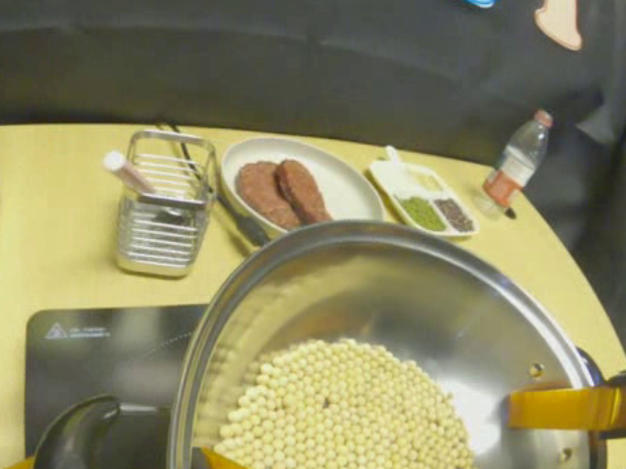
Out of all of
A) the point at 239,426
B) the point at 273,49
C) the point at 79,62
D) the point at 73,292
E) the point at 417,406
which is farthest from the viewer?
the point at 273,49

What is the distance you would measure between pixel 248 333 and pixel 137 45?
439 millimetres

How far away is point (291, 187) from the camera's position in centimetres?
53.5

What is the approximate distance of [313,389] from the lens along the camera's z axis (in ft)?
0.752

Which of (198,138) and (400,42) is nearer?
(198,138)

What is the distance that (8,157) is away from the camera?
0.429 m

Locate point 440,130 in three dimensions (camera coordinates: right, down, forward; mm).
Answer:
(271, -224, 816)

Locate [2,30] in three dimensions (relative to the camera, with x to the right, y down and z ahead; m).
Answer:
(-0.314, -0.284, 0.350)

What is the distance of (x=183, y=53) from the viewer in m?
0.495

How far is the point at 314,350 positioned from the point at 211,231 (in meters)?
0.259

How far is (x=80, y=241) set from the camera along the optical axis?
1.264 ft

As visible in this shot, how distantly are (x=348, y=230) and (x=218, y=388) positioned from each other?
0.114 m

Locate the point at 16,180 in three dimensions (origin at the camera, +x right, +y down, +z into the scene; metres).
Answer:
(-0.331, -0.079, 0.408)

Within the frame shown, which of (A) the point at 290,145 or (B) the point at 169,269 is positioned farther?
(A) the point at 290,145

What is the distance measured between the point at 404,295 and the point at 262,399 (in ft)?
0.385

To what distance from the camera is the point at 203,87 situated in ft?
1.809

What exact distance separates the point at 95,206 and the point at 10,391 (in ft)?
0.827

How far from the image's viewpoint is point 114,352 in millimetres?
269

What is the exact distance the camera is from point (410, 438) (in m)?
0.235

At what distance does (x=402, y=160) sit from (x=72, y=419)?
75.3cm

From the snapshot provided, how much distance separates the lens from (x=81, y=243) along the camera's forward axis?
38.4 cm

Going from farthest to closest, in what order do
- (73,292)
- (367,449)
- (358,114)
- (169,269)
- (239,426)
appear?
(358,114)
(169,269)
(73,292)
(367,449)
(239,426)

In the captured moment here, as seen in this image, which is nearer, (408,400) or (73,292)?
(408,400)
